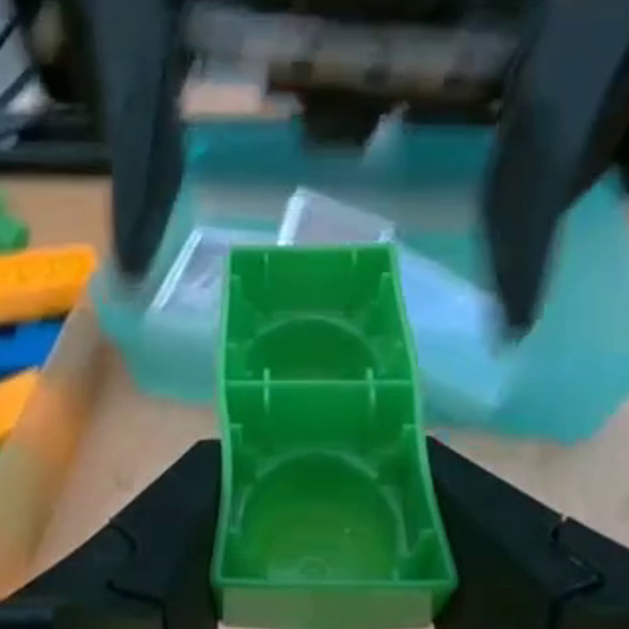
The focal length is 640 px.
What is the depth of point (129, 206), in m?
0.123
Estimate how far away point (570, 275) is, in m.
0.367
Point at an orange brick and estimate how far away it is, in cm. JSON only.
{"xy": [28, 284], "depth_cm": 32.3}
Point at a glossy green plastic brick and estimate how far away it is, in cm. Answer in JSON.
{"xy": [334, 566], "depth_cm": 9.3}
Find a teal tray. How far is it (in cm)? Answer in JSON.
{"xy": [545, 393], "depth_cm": 28.0}
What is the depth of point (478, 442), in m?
0.297
